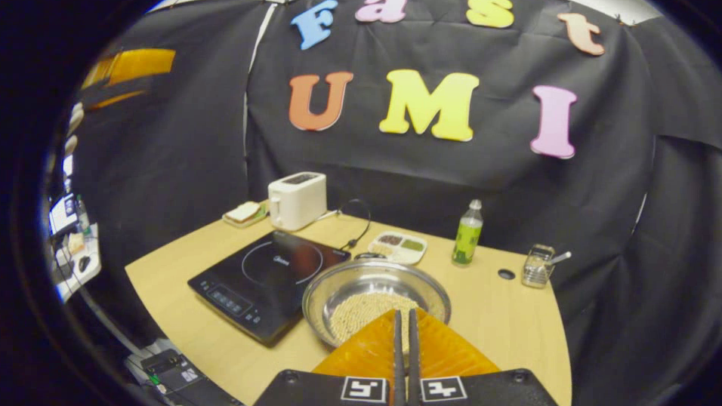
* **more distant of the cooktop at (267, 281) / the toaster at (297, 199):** the toaster
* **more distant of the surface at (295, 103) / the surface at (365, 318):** the surface at (295, 103)
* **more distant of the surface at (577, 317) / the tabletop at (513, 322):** the surface at (577, 317)
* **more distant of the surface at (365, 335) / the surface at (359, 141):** the surface at (359, 141)
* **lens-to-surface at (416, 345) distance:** 9.2 cm
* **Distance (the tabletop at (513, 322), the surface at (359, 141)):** 86.8 cm
